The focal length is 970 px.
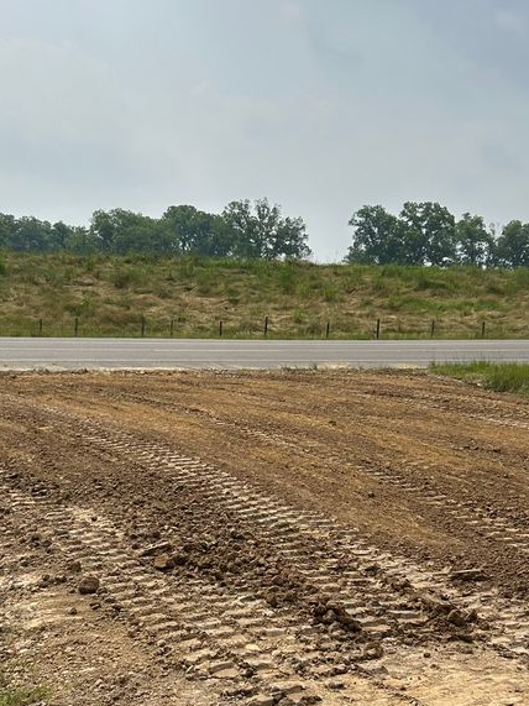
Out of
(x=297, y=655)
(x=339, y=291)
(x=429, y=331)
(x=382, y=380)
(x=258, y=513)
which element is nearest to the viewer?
(x=297, y=655)

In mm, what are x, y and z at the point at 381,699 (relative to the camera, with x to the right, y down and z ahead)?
(615, 1818, 4952)

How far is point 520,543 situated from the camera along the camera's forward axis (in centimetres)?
772

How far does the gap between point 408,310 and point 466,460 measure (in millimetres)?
39770

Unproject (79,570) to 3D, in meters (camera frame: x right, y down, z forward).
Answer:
(-1.37, 1.61, 7.05)

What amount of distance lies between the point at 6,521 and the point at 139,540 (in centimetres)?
142

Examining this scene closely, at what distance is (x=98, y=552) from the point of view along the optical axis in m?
7.47

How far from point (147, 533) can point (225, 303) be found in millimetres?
41467

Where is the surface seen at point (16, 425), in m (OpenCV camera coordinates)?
(-3.31, 0.98, 12.94)

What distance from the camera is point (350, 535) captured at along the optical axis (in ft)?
25.7

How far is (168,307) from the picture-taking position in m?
47.9

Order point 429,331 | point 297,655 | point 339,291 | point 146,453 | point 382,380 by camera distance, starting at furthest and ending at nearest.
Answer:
point 339,291 > point 429,331 > point 382,380 > point 146,453 > point 297,655

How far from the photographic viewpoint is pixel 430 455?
11.1 metres

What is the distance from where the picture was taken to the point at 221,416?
46.0 feet

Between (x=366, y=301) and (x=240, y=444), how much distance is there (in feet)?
133

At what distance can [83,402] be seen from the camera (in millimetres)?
15392

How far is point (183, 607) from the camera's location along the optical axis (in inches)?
248

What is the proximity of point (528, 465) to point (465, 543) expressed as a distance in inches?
125

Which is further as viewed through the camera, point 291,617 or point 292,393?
point 292,393

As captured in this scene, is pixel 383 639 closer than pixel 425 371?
Yes

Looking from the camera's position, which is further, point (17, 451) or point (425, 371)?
point (425, 371)

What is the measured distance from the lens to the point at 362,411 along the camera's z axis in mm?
15006

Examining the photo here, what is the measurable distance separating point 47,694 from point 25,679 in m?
0.26
